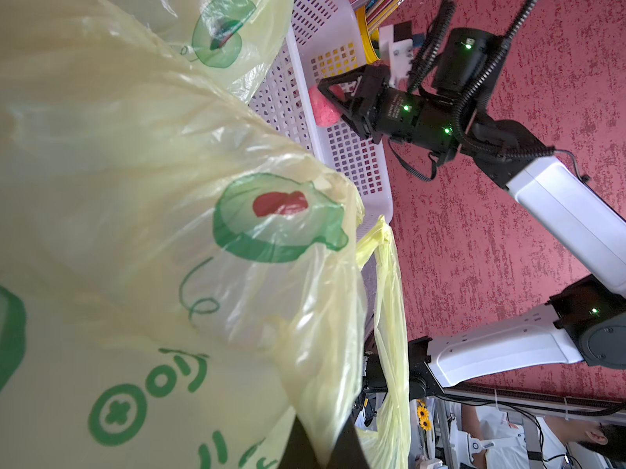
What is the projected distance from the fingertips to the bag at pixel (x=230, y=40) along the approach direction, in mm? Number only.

119

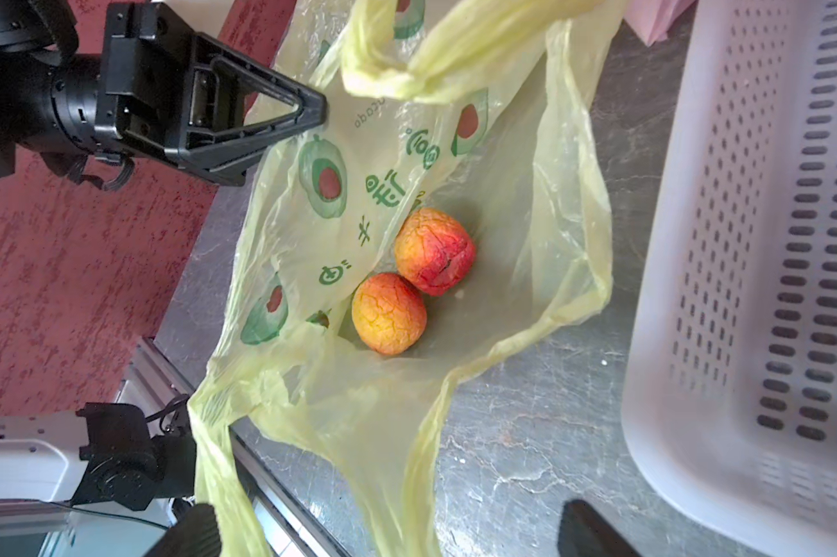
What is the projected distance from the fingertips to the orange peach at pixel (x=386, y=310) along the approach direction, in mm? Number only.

246

